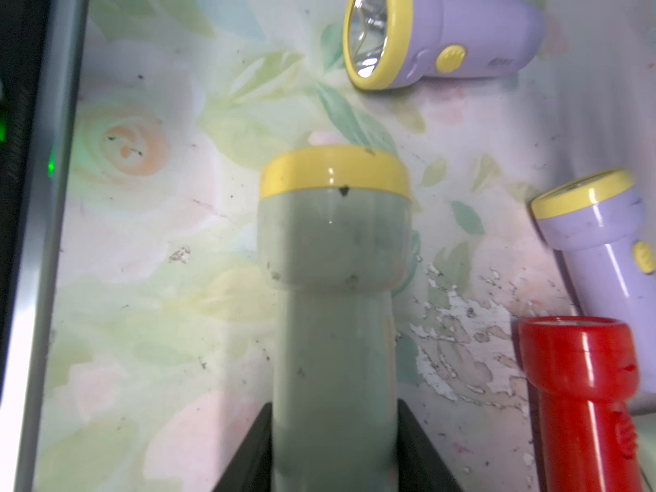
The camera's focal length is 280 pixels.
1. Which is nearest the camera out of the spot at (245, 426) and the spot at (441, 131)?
The spot at (245, 426)
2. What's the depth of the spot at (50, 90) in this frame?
11.3 centimetres
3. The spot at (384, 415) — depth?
6.6 centimetres
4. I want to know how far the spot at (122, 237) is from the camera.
11.3 centimetres
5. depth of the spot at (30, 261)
10.2 centimetres
